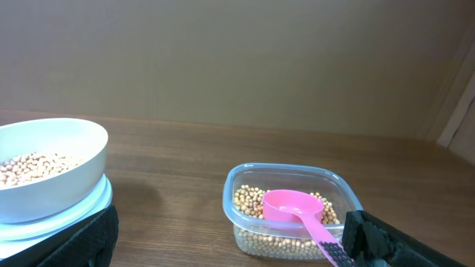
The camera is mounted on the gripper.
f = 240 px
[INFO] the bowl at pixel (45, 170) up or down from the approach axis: down
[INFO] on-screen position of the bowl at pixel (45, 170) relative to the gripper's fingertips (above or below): above
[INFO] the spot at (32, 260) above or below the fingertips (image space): below
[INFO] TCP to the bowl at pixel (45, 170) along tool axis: 20 cm
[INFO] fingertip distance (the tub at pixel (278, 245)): 20 cm
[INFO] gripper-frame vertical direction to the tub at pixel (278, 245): down
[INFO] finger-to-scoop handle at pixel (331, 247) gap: 15 cm
